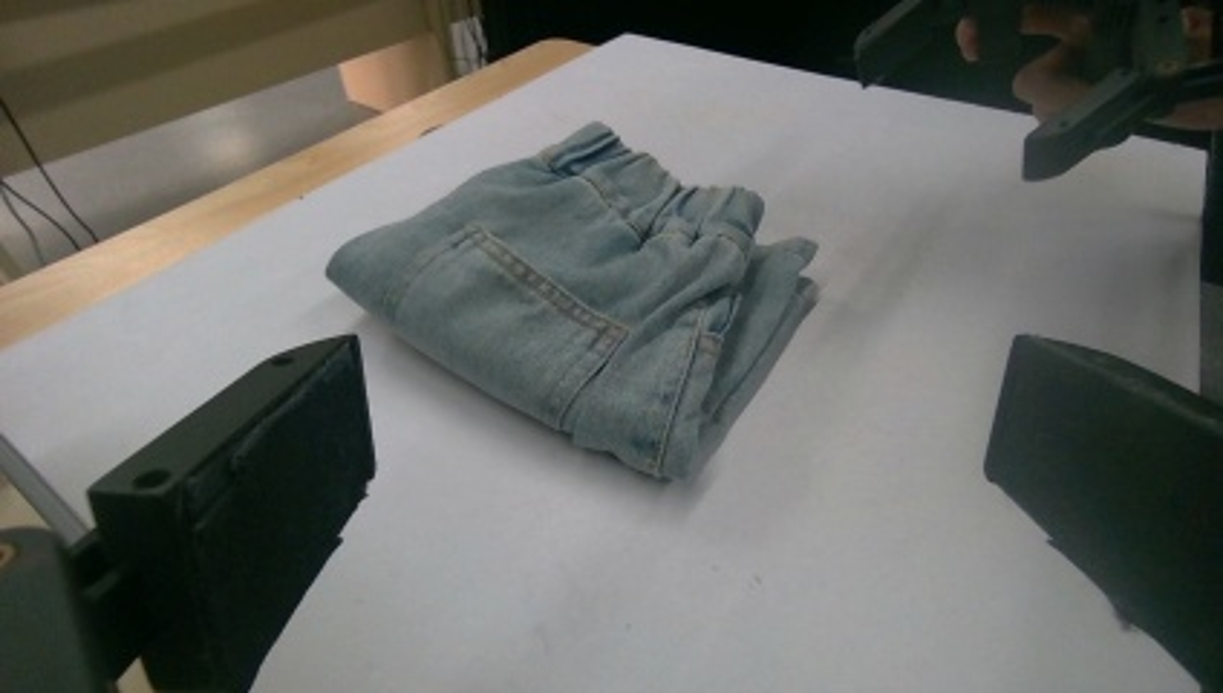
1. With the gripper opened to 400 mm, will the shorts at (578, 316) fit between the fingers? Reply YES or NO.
YES
